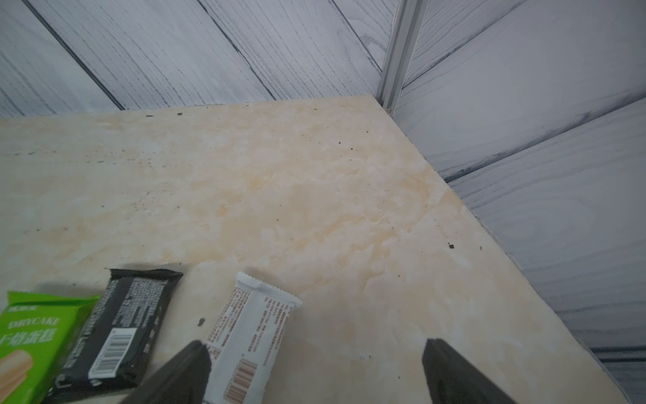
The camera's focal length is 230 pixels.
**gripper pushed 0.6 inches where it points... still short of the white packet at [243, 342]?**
Yes

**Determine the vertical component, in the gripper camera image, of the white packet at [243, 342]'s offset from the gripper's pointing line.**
1.8 inches down

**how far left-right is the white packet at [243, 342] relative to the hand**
1.9 inches left

